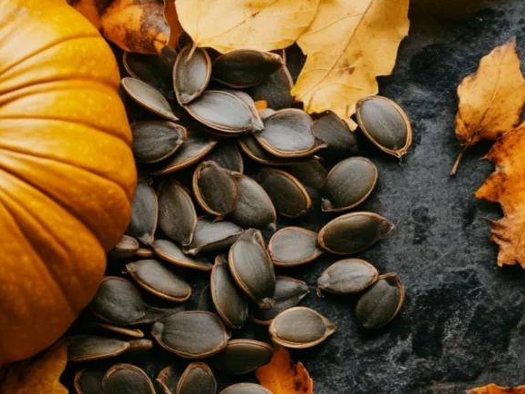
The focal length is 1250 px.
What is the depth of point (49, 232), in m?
0.316
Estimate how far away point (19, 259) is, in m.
0.313
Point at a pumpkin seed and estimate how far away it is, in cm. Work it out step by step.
Position in the image: (190, 334)
Edge pixels: (150, 331), (228, 336)
Apparent span = sqrt((228 - 150)^2 + (336 - 331)^2) = 78 px
Actual span ≈ 2.2 cm
Depth = focal length * actual span / apparent span = 1250 * 2.2 / 78 = 35.3 cm
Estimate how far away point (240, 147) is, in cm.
36.4
